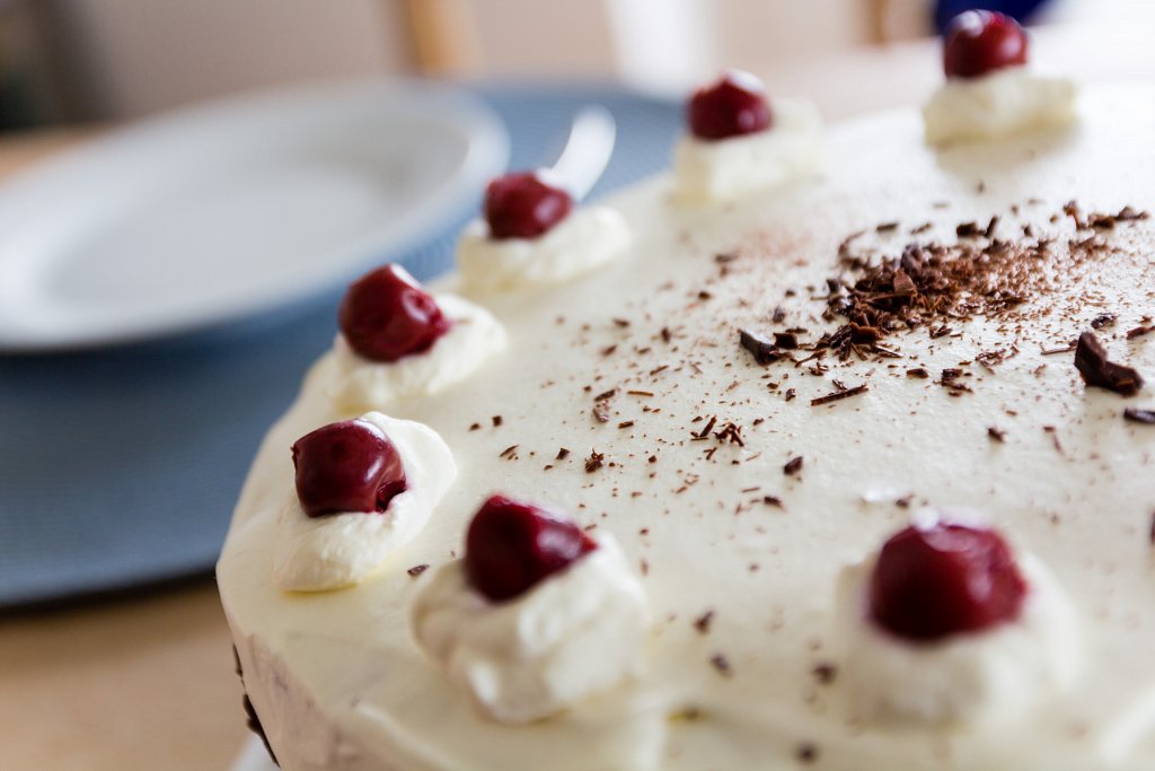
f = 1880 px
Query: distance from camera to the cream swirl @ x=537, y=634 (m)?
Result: 0.262 meters
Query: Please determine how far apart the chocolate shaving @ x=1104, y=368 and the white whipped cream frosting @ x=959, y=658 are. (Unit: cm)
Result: 7.4 centimeters
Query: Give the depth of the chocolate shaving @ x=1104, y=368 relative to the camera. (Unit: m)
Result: 0.298 meters
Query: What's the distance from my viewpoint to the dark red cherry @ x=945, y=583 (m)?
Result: 0.246 meters
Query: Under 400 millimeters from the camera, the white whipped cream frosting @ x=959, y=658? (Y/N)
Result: Y
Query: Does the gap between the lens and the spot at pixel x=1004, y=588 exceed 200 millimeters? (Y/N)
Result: Y
